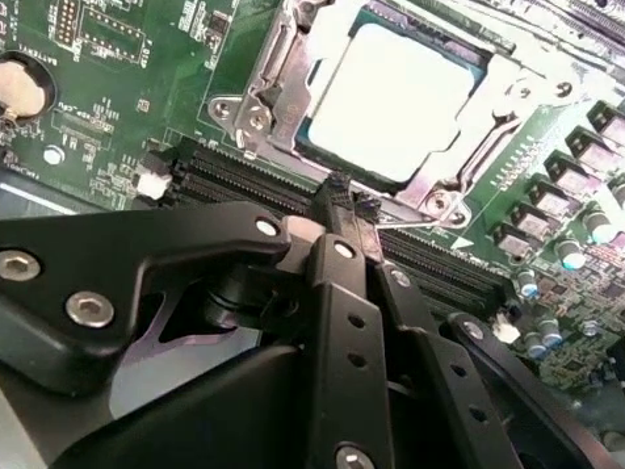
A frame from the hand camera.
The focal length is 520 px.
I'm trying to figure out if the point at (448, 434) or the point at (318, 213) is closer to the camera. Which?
The point at (448, 434)
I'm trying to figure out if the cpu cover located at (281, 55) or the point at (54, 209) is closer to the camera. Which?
The cpu cover located at (281, 55)
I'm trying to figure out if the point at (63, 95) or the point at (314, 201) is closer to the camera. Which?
The point at (314, 201)
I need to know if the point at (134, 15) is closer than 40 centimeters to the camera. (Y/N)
Y
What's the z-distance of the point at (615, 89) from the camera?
~16.3 centimeters
